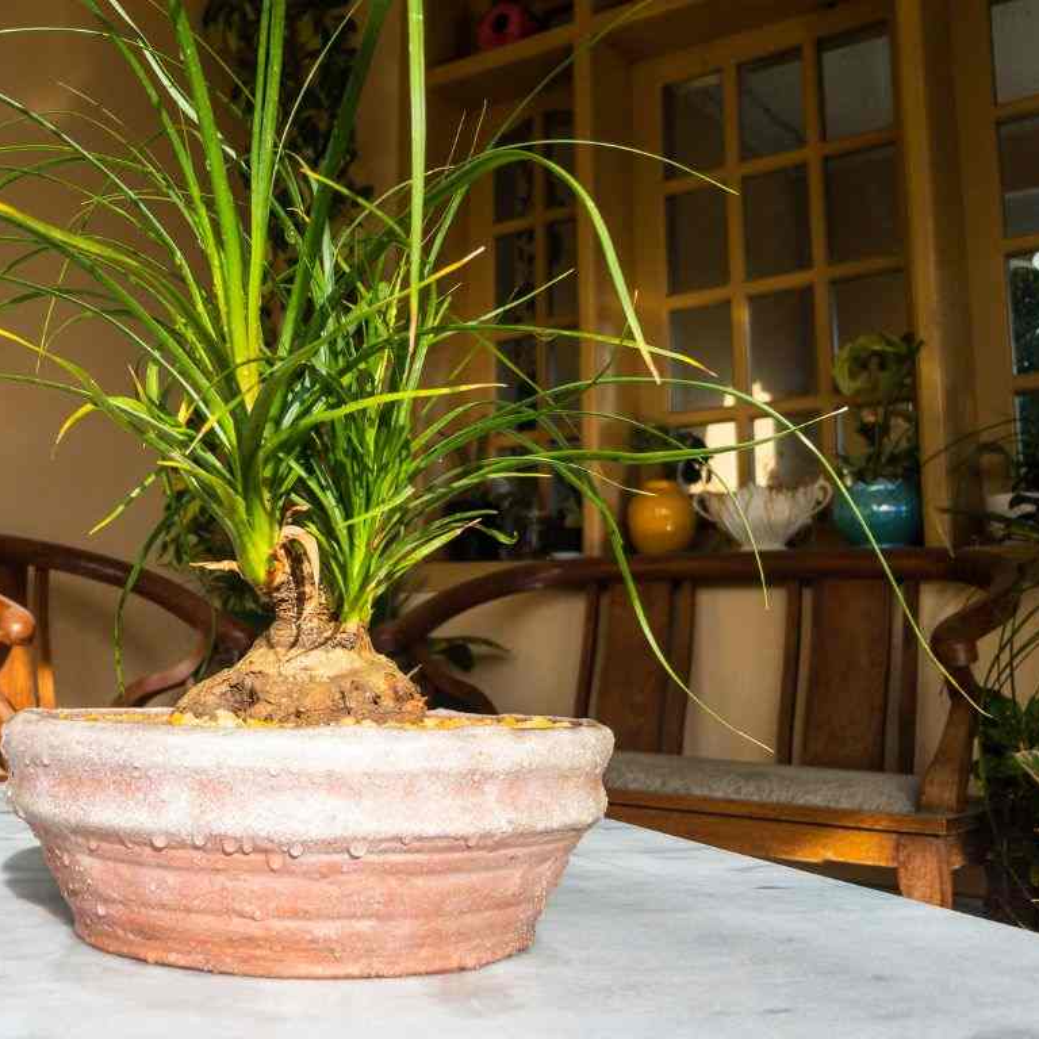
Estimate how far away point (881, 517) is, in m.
2.67
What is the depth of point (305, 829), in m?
0.44
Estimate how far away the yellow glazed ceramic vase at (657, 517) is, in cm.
304.7
